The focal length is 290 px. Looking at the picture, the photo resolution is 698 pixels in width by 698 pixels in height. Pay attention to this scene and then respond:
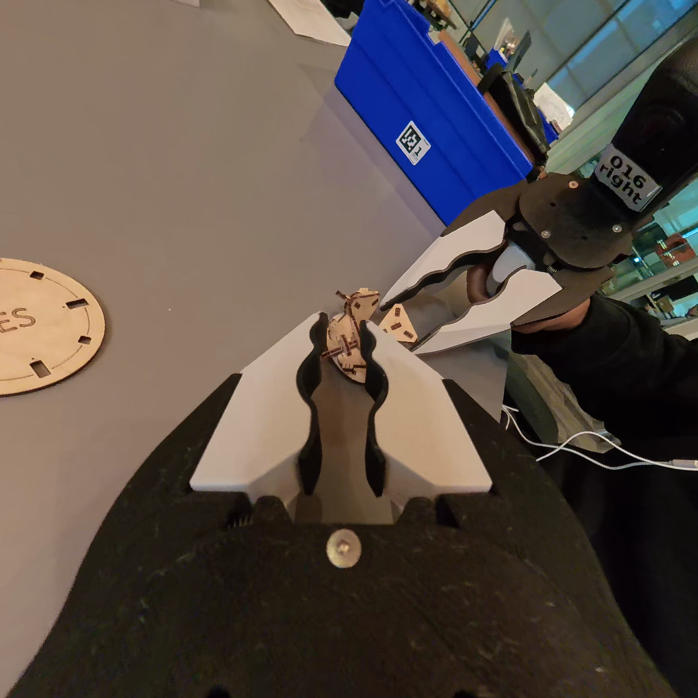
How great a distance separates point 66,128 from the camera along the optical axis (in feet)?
0.482

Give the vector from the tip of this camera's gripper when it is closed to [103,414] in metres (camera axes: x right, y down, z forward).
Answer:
(-0.092, 0.039, -0.043)

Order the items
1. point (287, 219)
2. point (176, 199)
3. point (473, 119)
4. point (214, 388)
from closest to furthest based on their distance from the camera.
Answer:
1. point (214, 388)
2. point (176, 199)
3. point (287, 219)
4. point (473, 119)

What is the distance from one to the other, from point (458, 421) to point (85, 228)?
17.5 centimetres

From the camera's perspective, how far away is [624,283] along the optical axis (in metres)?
4.492

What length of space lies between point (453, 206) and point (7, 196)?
418mm

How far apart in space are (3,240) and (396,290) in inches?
7.38

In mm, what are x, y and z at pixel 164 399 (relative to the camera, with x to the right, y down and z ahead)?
(-78, 21, 124)

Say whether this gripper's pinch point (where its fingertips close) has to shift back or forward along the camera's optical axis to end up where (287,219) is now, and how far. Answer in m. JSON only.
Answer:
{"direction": "forward", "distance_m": 0.067}

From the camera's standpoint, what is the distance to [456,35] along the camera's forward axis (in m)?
4.060

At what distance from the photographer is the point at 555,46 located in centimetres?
440.8

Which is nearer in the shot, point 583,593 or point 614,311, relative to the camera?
point 583,593

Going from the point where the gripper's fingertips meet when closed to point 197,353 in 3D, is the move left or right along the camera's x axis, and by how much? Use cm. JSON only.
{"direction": "left", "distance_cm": 7.2}

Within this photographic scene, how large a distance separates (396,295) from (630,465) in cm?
24.2

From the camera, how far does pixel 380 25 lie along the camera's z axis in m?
0.330

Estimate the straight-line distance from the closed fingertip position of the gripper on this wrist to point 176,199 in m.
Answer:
0.123

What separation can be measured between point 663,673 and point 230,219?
0.341m

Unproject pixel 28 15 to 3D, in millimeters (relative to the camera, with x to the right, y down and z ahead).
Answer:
(-176, -183, 161)

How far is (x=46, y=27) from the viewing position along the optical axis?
0.164 metres

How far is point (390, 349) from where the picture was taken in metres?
0.109

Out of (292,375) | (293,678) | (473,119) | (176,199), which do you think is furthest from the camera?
(473,119)

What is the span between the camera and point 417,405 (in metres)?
0.084

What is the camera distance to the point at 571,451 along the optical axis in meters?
0.284

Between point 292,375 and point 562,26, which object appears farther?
point 562,26

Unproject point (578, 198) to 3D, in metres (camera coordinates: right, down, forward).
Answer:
(0.151, -0.099, 0.192)

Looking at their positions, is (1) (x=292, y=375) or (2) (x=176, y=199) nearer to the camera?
(1) (x=292, y=375)

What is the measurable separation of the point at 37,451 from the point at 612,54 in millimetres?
7164
